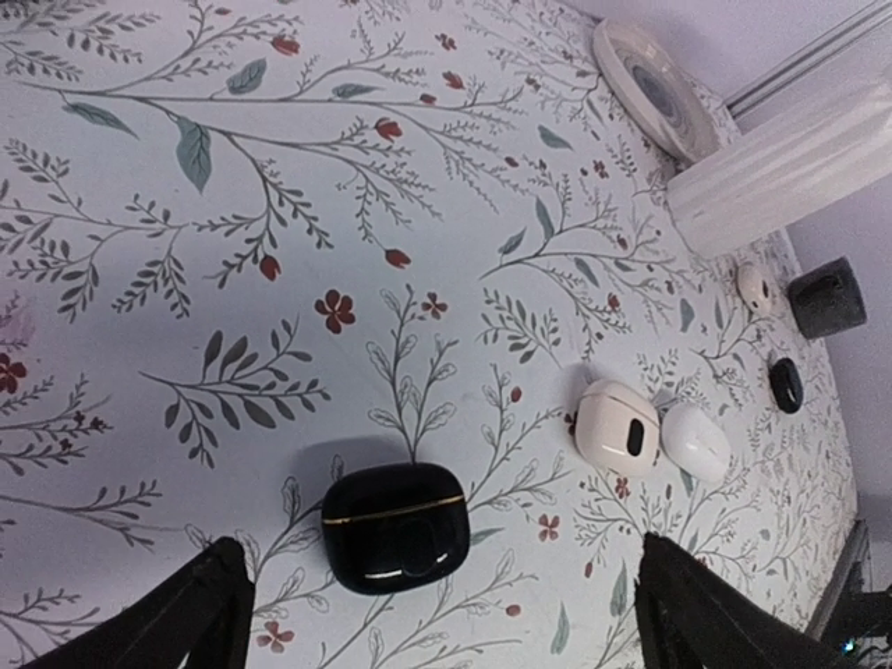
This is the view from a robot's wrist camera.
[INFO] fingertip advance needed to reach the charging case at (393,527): 41 mm
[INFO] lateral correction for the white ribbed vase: 236 mm to the right
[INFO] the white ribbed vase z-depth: 287 mm
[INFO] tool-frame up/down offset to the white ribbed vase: 68 mm up
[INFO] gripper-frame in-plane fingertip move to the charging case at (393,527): 16 mm to the left, 34 mm down
